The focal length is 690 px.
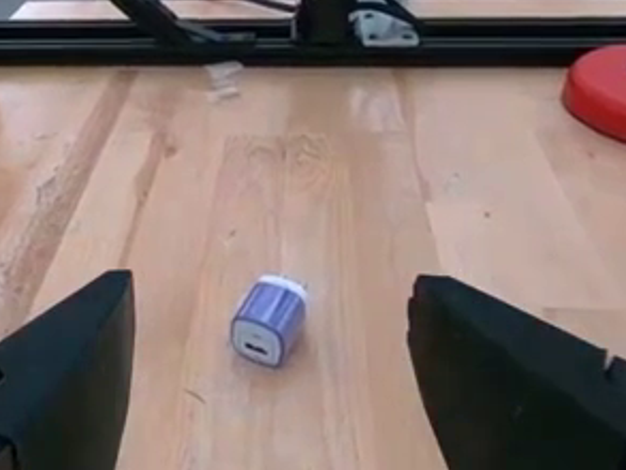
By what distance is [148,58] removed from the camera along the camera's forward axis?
62.4 cm

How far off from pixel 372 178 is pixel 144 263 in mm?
174

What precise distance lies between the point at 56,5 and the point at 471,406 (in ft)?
2.51

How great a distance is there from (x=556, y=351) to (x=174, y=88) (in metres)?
0.55

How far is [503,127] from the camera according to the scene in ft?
1.81

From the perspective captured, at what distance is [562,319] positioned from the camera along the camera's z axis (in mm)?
395

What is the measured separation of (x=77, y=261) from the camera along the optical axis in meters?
0.41

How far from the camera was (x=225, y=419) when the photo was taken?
0.33 metres

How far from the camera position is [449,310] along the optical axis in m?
0.10

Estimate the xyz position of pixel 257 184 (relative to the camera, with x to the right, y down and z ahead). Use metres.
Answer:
(-0.040, -0.035, 0.483)

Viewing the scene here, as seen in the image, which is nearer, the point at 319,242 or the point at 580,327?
the point at 580,327

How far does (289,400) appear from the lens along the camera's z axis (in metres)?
0.34

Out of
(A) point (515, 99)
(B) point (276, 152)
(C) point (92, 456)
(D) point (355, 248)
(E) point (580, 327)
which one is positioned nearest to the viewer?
(C) point (92, 456)

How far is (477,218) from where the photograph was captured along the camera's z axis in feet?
1.51

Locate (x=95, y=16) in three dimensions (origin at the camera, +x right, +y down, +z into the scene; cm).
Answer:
(-22.6, -22.8, 68.0)

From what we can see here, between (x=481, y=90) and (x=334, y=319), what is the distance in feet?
0.99

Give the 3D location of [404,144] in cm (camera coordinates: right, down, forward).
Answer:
(6.7, -6.9, 53.0)

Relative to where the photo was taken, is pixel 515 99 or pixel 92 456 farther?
pixel 515 99

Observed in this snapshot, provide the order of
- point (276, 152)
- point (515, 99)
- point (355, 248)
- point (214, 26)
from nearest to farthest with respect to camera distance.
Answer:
point (355, 248) → point (276, 152) → point (515, 99) → point (214, 26)

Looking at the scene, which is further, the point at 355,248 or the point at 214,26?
the point at 214,26

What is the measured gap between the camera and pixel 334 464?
31.8 centimetres

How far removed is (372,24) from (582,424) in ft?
2.00

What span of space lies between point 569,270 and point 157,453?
0.840 ft
